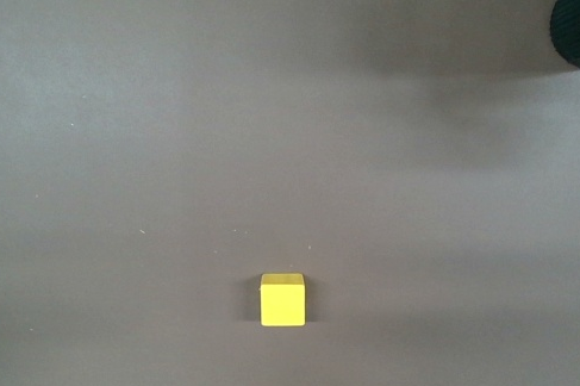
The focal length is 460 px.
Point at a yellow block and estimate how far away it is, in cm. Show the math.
Pixel: (281, 290)
Opposite edges: (282, 274), (282, 325)
Size in the image = 325 - 274 = 51 px
Real size ~ 5.9 cm
Depth = focal length * real size / size in the image = 460 * 5.9 / 51 = 53.2 cm
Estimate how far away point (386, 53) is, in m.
0.505
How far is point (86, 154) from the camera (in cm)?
53.2
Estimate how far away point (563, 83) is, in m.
0.509
